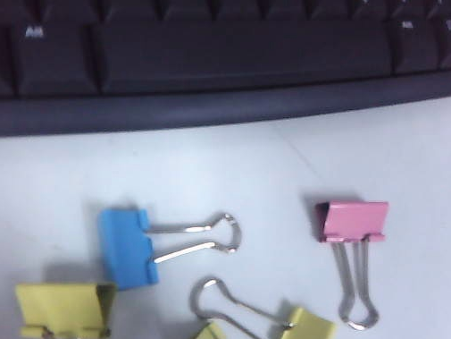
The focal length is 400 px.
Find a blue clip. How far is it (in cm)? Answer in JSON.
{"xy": [131, 262], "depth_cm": 12.9}
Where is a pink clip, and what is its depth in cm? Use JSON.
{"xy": [347, 222], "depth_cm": 15.5}
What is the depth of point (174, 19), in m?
0.14
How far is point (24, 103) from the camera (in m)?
0.12
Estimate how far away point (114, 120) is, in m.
0.13
